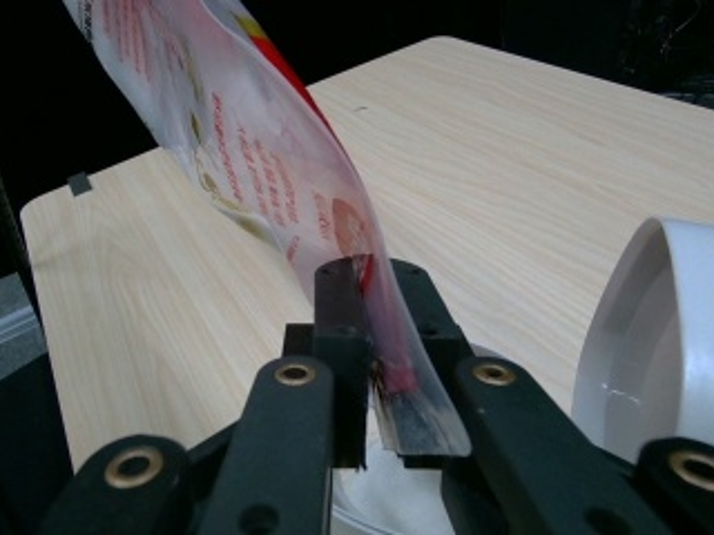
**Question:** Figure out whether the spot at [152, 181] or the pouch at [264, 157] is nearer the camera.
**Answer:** That would be the pouch at [264, 157].

